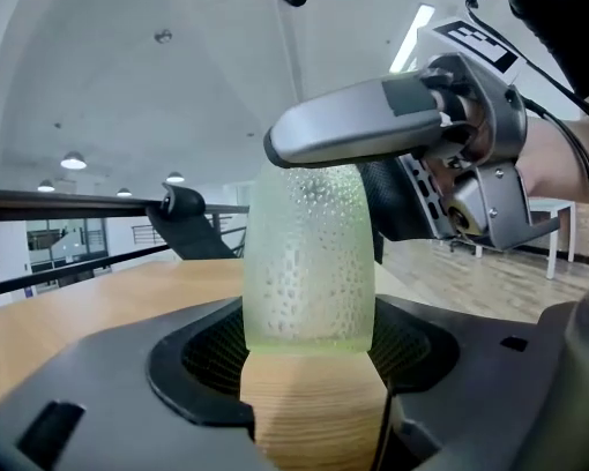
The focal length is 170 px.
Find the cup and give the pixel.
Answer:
(312, 264)

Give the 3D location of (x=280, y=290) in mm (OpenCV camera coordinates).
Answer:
(-9, 33, 104)

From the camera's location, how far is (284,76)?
2.360 meters

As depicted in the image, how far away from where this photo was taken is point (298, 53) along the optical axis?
72.73 inches

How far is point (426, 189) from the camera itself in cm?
12.0

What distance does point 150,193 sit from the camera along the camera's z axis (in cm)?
455.2

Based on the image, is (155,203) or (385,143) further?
(155,203)

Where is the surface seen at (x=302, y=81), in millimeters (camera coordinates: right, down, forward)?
(112, -2849, 2489)

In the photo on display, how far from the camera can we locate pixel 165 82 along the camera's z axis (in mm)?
1878

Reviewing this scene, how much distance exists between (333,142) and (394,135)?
0.027 m

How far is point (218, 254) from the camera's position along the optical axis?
0.908 meters

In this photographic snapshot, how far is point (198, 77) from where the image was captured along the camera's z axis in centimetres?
200.7

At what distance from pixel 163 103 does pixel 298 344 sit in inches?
166.18

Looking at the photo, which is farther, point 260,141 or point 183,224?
point 260,141

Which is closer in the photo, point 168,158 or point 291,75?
point 291,75

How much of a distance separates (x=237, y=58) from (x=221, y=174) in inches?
136.42

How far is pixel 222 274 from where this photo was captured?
1.440ft

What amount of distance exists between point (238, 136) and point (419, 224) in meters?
5.093
